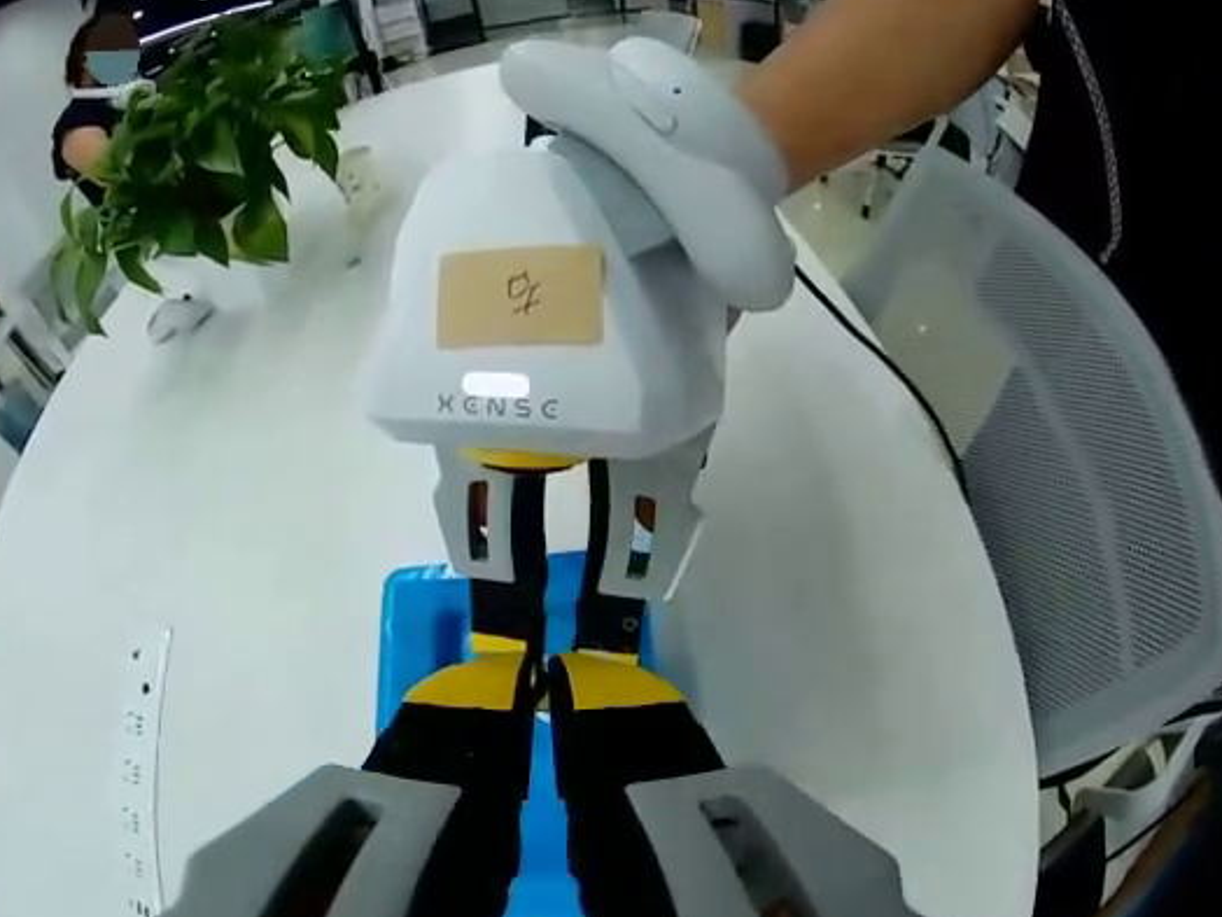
Input: Which of the two, the tan sticker or the blue container, is further from the camera?
Output: the blue container
Input: Please determine how far apart the tan sticker located at (521, 295) and the blue container located at (423, 626) are.
Output: 214 millimeters
Input: The tan sticker, length end to end?
Output: 25 millimeters
